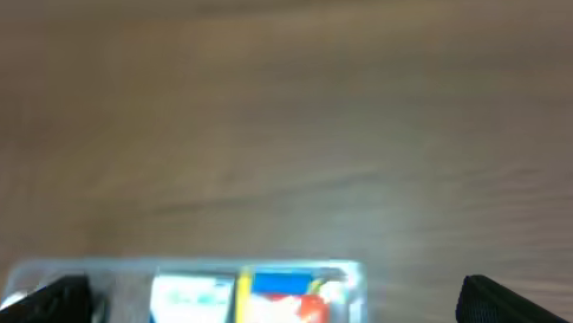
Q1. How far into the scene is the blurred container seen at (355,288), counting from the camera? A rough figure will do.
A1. 0.39 m.

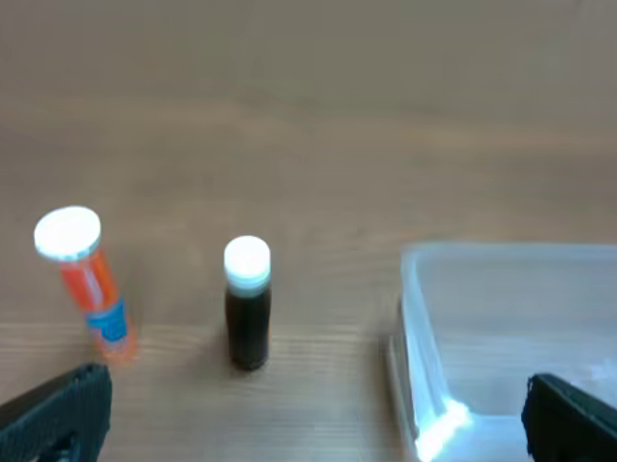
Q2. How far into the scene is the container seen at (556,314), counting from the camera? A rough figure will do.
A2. 0.38 m.

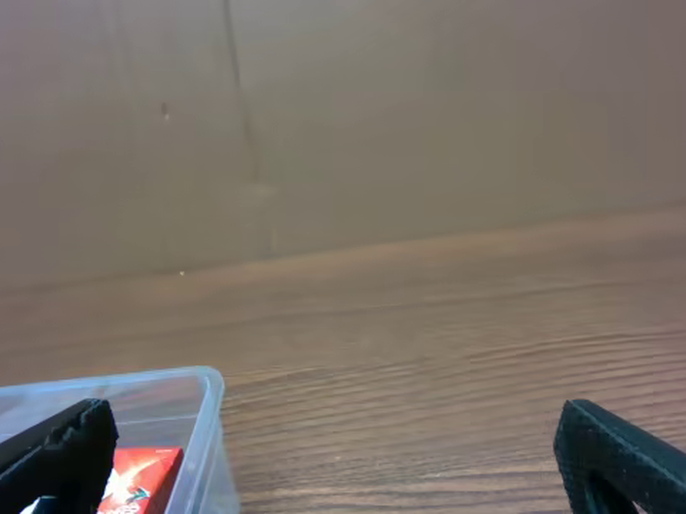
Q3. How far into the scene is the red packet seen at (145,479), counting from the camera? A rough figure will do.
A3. 0.24 m.

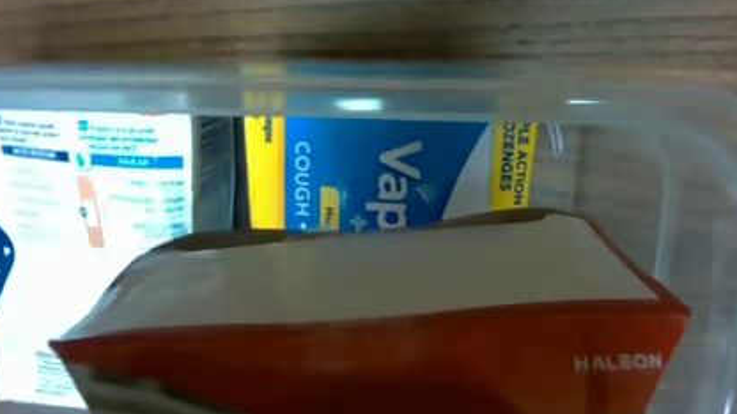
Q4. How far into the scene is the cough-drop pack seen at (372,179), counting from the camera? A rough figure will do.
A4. 0.15 m.

